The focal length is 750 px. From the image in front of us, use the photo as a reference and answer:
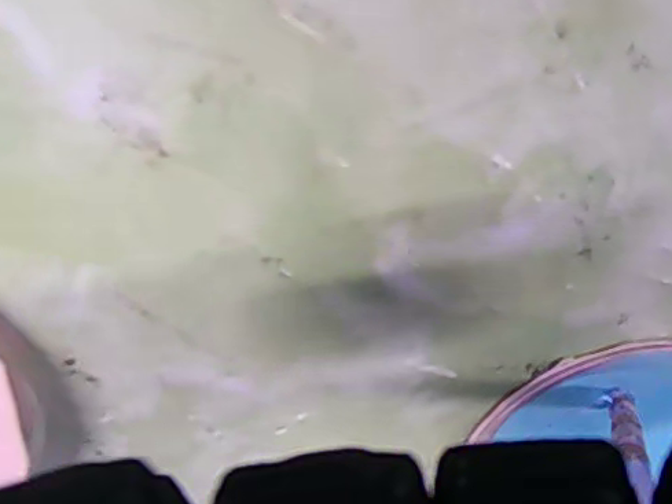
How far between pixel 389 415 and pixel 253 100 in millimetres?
89

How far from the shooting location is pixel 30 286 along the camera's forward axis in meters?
0.149

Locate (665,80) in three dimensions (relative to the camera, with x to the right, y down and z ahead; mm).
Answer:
(59, -32, 131)

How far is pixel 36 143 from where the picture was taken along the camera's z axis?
13.1 cm

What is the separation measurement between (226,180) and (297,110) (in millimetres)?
18

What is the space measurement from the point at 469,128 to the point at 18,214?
0.248ft

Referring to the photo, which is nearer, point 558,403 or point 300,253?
point 300,253

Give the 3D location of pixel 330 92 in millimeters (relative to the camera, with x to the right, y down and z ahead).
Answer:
(0, -25, 129)

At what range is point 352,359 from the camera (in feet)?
0.558

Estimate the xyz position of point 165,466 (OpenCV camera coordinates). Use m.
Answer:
(-0.039, 0.051, 0.187)

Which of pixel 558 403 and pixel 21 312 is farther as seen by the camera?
pixel 558 403

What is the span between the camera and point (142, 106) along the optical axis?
0.128 m

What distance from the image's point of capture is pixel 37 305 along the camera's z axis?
0.499 feet

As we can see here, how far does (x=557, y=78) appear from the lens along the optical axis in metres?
0.129

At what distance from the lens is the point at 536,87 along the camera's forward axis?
0.428ft

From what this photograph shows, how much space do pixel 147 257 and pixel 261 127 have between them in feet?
0.112

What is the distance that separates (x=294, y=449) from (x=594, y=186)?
98mm

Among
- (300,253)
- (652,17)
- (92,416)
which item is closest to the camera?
(652,17)

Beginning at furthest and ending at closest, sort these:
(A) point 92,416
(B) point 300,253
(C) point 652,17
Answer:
1. (A) point 92,416
2. (B) point 300,253
3. (C) point 652,17

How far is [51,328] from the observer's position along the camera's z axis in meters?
0.156

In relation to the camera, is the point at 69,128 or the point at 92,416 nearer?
the point at 69,128

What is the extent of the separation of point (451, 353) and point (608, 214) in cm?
4.9

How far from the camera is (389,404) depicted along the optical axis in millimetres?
183
